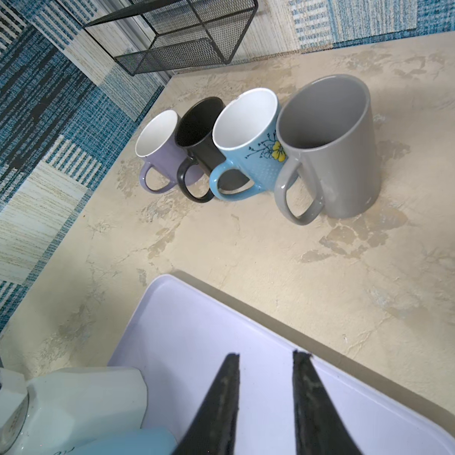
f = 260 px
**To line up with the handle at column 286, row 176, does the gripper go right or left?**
right

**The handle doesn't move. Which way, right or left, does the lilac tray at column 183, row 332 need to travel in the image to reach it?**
right

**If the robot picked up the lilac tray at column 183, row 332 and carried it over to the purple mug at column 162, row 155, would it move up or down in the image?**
up

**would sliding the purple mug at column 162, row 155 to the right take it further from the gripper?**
no

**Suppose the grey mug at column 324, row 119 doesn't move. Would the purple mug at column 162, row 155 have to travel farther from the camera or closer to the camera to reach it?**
closer

